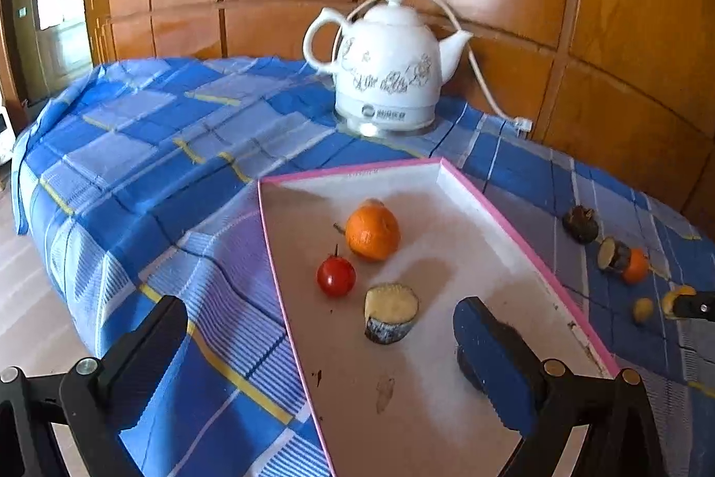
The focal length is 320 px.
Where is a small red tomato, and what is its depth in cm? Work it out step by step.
Location: (336, 277)
Opposite edges: (323, 292), (349, 261)
Span in pixels = √((349 - 323)² + (292 - 261)²) = 40 px
Real span ≈ 2.6 cm
Depth = focal length × real span / span in pixels = 320 × 2.6 / 40 = 20.8 cm
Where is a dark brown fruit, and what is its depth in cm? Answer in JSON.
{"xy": [579, 224], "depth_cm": 25.8}
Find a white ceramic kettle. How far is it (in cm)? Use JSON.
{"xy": [387, 77], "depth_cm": 36.2}
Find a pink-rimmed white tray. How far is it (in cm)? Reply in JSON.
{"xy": [500, 224], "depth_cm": 23.5}
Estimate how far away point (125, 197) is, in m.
0.286
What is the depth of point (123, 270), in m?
0.206
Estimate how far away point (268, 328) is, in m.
0.192
